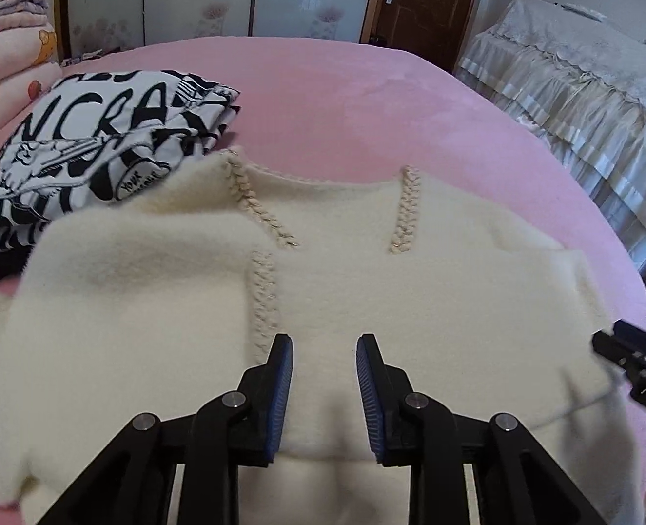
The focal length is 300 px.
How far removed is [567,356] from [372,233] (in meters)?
0.221

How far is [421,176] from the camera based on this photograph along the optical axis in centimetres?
29.9

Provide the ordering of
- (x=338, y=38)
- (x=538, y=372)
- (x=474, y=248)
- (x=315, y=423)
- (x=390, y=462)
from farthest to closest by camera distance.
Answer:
(x=338, y=38), (x=474, y=248), (x=538, y=372), (x=315, y=423), (x=390, y=462)

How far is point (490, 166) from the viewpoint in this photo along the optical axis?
1.317ft

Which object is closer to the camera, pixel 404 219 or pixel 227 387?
pixel 227 387

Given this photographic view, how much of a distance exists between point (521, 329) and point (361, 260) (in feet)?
0.503

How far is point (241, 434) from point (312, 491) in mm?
97

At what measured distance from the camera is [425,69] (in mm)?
852

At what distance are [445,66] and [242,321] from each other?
115.71 inches

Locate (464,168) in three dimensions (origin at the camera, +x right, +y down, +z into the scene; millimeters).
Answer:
(202, -135, 379)

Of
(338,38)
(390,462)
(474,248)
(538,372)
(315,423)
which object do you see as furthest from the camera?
(338,38)

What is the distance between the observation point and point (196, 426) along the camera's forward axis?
6.4 centimetres

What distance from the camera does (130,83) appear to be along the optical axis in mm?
263

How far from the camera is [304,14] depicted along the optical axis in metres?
1.345

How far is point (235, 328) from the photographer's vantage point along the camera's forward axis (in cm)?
18.0

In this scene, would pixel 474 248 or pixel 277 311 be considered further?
pixel 474 248

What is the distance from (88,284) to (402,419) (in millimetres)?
213

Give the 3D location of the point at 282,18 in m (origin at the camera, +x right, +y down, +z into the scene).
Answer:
(-0.235, -1.463, 1.348)

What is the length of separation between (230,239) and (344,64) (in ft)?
2.460

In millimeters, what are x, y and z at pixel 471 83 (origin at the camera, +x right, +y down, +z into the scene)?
(839, -1015, 1322)

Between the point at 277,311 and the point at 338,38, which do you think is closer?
the point at 277,311

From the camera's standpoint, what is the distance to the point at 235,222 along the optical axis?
21.7 centimetres

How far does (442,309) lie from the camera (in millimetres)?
215
